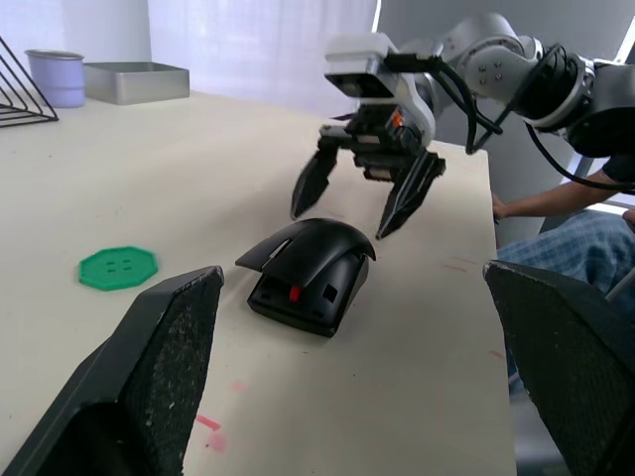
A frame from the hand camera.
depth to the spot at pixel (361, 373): 20.8 cm
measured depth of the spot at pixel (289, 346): 21.8 cm
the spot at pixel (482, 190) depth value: 52.4 cm
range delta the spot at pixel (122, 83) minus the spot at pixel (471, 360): 43.1 cm
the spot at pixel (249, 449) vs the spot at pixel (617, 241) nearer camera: the spot at pixel (249, 449)
